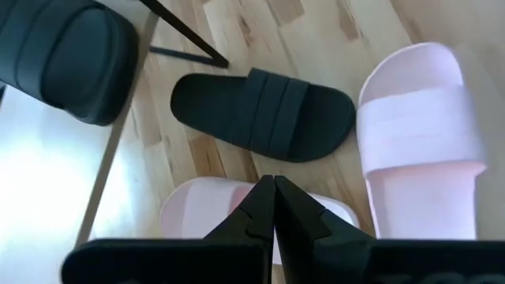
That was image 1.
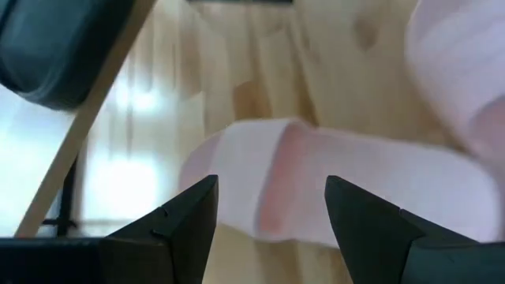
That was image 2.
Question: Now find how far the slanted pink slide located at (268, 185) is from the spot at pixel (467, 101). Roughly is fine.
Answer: Best guess: 7in.

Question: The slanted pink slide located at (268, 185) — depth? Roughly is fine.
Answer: It's roughly 10in from the lens.

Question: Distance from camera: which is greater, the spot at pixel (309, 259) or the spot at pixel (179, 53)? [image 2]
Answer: The more distant is the spot at pixel (179, 53).

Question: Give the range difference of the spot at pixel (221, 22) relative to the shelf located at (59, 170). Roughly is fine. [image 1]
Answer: Roughly 5in farther from the camera.

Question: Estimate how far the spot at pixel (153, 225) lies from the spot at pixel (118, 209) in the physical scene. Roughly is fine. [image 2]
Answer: My estimate is 14in.

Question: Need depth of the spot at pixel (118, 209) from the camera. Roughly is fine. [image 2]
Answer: Somewhere near 14in.

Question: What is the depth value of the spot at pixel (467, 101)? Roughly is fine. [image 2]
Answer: I'd estimate 7in.

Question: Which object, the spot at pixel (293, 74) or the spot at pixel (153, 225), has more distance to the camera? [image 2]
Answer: The spot at pixel (293, 74) is more distant.

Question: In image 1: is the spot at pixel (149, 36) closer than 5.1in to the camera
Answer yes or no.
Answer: no

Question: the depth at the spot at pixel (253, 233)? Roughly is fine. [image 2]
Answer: Depth: 10in.

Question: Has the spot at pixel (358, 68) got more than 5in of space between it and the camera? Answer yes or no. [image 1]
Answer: yes

